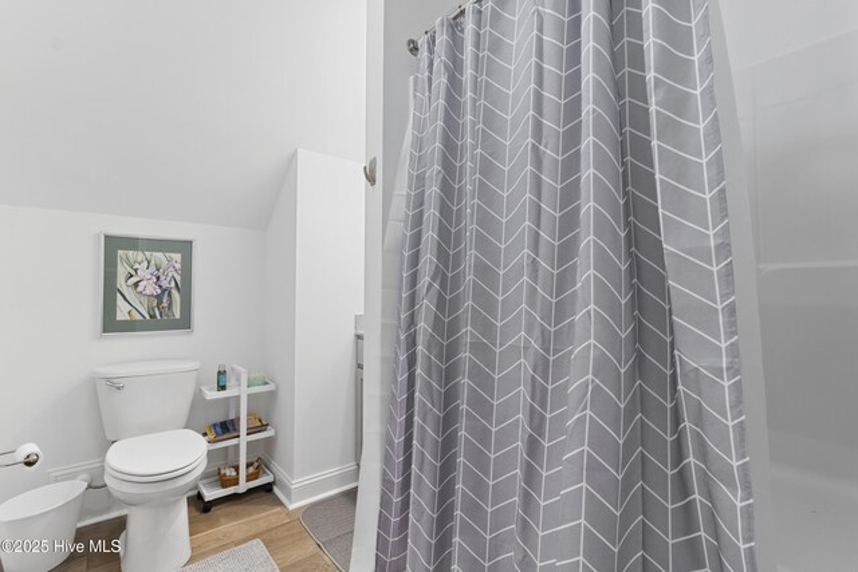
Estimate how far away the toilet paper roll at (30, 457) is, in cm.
109.1
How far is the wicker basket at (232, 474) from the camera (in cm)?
214.6
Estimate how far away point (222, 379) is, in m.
2.145
